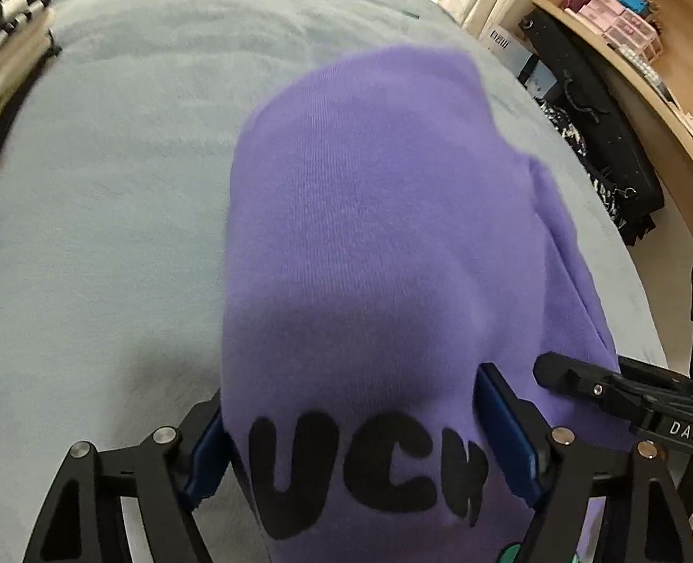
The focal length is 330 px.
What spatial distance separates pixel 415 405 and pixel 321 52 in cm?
36.3

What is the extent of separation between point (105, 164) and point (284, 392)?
0.186m

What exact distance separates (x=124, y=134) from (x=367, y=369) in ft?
0.717

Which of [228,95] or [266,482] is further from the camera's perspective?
[228,95]

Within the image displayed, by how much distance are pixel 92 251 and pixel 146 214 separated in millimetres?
37

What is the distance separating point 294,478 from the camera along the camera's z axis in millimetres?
66

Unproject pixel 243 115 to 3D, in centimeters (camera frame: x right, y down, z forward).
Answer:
(-7.7, -12.3, 20.9)

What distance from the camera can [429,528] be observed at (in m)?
0.060

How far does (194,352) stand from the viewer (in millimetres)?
128

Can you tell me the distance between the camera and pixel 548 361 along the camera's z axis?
0.459ft

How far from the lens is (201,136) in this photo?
18.7 centimetres

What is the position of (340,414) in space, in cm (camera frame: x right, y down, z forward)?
(-0.1, 3.1, 7.1)

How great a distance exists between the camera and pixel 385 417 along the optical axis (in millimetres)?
71

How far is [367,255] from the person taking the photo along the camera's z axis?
0.080 meters

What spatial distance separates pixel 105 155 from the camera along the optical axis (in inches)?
6.07

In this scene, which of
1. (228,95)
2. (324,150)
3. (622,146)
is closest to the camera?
(324,150)

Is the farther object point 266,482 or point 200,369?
point 200,369

